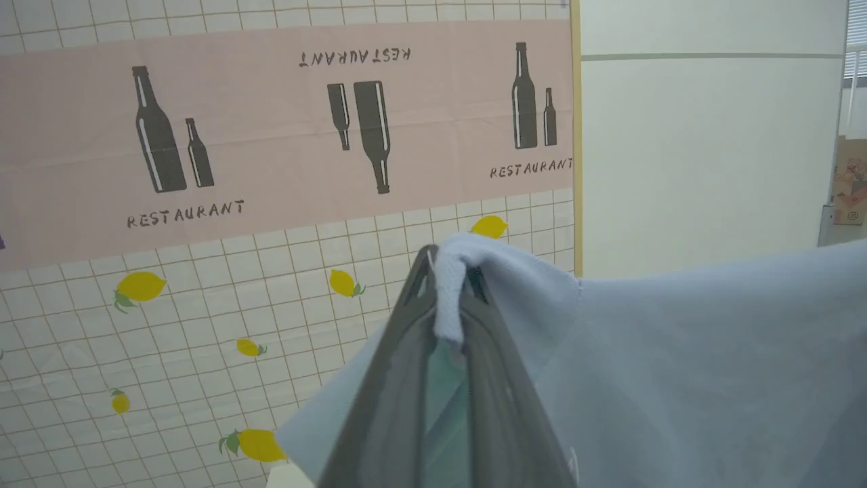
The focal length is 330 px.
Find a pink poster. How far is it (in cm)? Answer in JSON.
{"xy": [191, 137], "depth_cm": 48.0}
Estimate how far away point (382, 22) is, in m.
0.508
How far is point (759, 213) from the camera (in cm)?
103.7
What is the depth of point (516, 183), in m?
0.624
